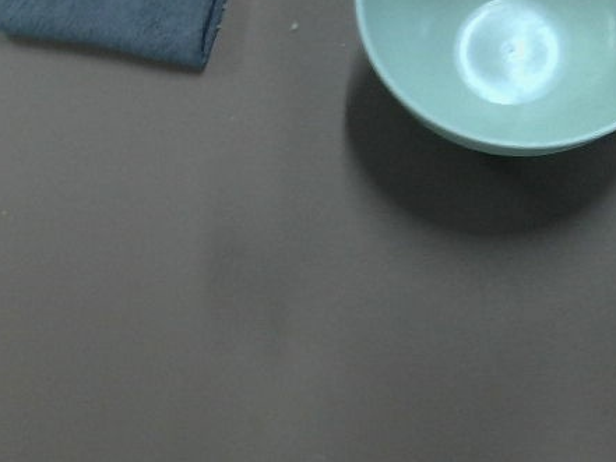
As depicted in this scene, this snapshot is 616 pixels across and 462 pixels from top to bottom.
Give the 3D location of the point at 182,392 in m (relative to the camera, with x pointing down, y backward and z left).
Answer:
(0.075, -0.300, 0.058)

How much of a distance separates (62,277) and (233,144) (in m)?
0.106

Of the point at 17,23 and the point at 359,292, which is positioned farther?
the point at 17,23

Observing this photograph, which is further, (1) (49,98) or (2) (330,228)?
(1) (49,98)

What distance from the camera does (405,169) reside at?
0.993ft

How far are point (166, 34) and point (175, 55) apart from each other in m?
0.012

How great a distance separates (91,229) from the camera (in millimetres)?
325

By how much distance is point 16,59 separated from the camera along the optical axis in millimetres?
352

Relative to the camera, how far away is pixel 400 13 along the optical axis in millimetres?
287

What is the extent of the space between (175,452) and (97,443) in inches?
1.50

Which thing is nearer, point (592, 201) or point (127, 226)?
point (592, 201)

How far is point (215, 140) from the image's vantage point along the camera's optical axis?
1.058 feet

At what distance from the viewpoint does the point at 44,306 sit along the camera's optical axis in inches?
12.63

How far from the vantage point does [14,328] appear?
321 millimetres

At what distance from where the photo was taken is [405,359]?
28.5 cm

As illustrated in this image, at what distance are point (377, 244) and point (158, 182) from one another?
0.369 ft

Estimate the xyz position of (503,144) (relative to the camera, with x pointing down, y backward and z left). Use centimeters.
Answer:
(-3.2, -23.9, -7.3)

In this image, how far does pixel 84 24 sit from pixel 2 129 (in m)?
0.069

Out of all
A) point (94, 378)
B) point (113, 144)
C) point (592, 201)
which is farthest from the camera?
point (113, 144)

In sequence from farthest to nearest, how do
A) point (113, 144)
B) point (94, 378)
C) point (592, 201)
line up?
point (113, 144)
point (94, 378)
point (592, 201)

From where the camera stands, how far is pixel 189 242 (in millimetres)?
314

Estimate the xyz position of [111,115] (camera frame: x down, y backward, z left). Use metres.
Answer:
(-0.058, -0.335, 0.099)

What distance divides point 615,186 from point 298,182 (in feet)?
0.476
